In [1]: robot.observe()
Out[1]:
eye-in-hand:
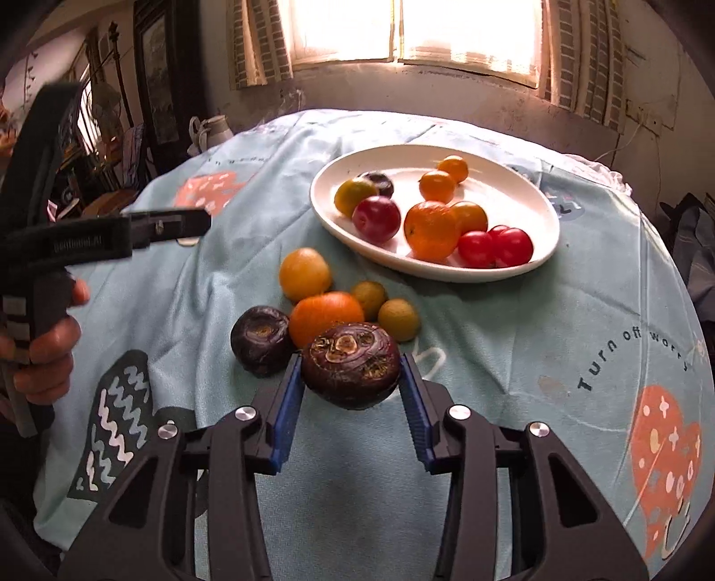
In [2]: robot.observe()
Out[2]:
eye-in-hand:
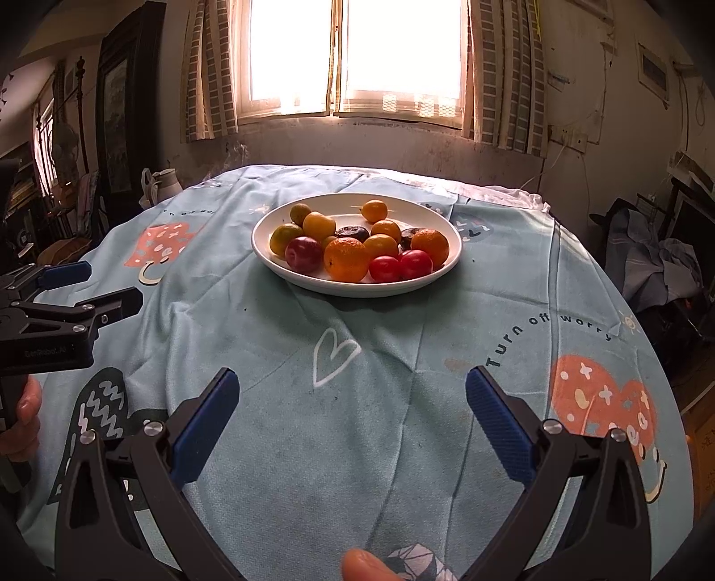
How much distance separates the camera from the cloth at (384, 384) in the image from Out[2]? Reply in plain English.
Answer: 18.6 cm.
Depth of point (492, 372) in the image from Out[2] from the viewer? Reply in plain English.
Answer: Estimated at 18.8 cm.
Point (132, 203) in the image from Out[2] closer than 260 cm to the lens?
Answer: yes
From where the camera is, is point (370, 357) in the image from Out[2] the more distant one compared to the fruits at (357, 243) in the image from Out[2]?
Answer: no
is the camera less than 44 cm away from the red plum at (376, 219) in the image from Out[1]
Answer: yes
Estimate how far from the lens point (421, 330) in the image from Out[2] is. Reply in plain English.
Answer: The depth is 22.7 cm.
